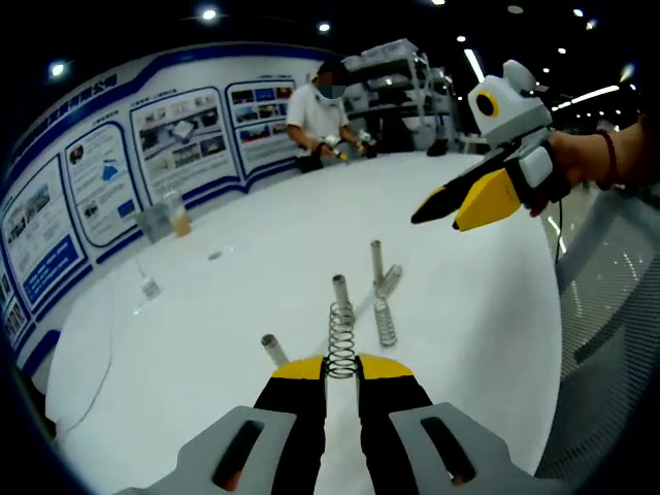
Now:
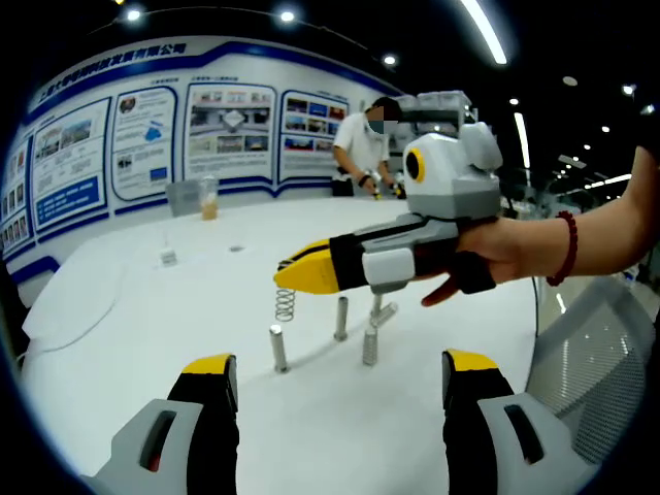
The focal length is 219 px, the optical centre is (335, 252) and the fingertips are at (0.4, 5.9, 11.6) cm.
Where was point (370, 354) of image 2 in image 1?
[386, 333]
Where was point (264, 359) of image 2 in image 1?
[267, 370]
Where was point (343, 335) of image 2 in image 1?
[351, 319]
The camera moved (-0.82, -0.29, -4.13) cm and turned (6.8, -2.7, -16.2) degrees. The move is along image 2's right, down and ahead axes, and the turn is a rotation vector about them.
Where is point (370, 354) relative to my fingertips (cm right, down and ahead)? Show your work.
Match in image 1: (386, 333)
Lens distortion: too large to triangulate
Depth by eye ~ 22.2 cm
Right of the camera ~ 3.9 cm
Down from the camera ~ 11.4 cm
From the fingertips = (right, down, depth) - fingertips = (3.9, 11.4, 22.2) - (0.4, 5.9, 11.6) = (3.5, 5.5, 10.6) cm
Between the fingers? no
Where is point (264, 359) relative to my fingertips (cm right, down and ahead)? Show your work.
Match in image 1: (267, 370)
Lens distortion: too large to triangulate
Depth by eye ~ 21.3 cm
Right of the camera ~ -7.8 cm
Down from the camera ~ 11.9 cm
From the fingertips = (right, down, depth) - fingertips = (-7.8, 11.9, 21.3) - (0.4, 5.9, 11.6) = (-8.2, 6.0, 9.7) cm
Between the fingers? no
